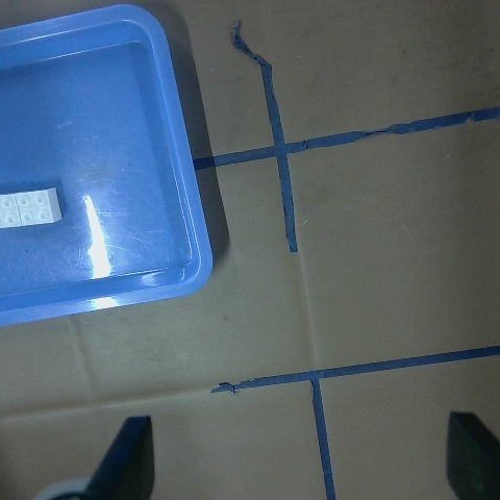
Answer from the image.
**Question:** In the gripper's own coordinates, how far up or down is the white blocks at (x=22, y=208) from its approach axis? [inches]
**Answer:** 2.7 in up

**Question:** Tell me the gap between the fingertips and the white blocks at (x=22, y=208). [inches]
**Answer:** roughly 15.7 in

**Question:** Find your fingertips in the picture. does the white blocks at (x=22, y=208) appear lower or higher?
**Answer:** higher

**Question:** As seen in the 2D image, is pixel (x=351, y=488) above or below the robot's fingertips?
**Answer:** below

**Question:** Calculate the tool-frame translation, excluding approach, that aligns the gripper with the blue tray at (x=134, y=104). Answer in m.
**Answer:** 0.132 m to the left; 0.167 m up

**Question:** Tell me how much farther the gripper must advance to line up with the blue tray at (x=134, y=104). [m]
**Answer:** roughly 0.309 m

